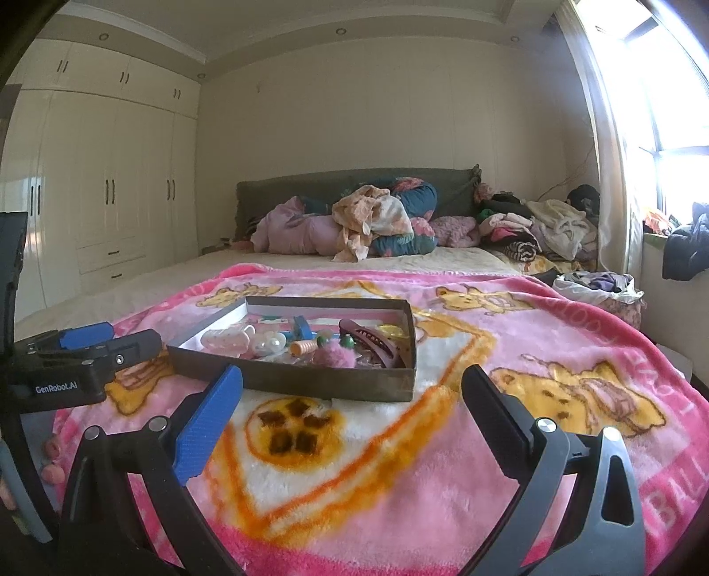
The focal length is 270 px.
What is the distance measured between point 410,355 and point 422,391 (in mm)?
52

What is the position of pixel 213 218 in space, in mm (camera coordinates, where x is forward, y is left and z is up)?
(2628, 1510, 798)

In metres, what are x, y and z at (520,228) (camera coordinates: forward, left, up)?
(1.397, -1.024, 0.380)

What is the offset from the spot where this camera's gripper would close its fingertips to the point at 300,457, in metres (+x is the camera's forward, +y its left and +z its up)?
(0.053, 0.041, -0.093)

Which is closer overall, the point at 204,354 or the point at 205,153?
the point at 204,354

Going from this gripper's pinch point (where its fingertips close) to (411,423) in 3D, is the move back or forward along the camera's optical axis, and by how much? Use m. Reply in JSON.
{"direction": "forward", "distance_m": 0.083}

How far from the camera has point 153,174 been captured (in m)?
1.978

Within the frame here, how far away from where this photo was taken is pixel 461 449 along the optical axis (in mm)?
174

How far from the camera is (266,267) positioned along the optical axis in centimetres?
91.4

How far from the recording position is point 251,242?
1924 millimetres

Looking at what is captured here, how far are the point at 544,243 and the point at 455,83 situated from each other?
1.698 meters

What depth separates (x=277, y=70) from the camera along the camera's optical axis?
208.1 cm

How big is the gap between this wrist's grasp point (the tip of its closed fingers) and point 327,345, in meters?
0.129

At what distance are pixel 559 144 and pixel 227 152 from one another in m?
3.352

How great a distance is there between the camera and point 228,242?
8.575 ft

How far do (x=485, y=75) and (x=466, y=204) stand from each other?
4.694 feet

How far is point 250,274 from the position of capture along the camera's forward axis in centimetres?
85.0

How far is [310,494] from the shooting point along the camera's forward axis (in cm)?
14.9

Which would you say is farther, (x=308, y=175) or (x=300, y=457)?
(x=308, y=175)

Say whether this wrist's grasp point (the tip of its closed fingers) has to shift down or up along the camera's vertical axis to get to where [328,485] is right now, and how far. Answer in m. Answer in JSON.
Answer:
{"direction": "down", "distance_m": 0.102}

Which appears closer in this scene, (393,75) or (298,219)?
(298,219)

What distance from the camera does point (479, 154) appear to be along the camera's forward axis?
1961 mm

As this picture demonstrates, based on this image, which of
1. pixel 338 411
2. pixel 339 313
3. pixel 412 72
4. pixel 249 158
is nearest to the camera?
pixel 338 411

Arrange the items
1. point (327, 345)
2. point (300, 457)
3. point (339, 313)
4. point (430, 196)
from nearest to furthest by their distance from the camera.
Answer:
point (300, 457), point (327, 345), point (339, 313), point (430, 196)

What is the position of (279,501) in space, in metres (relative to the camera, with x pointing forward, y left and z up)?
(0.140, 0.050, -0.144)

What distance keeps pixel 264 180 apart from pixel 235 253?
0.999 metres

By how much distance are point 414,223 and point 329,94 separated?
71.50 inches
